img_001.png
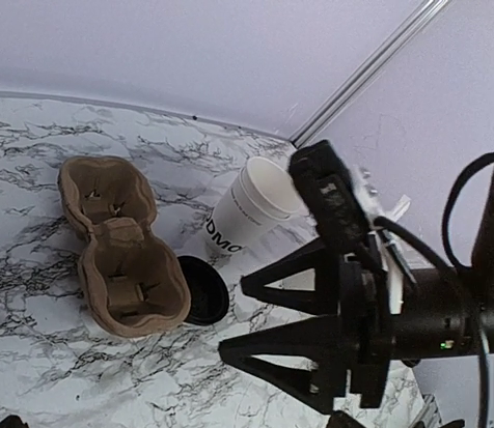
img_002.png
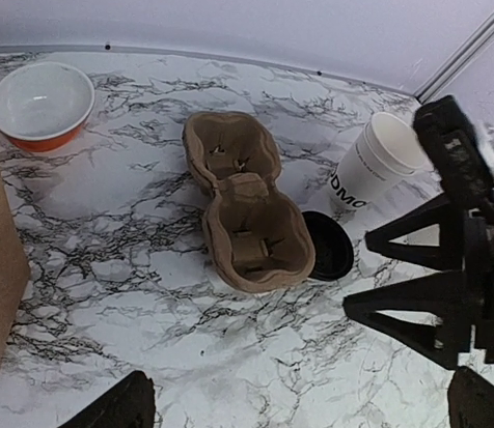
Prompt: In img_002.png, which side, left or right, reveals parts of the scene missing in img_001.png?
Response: Left

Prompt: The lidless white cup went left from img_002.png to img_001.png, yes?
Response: Yes

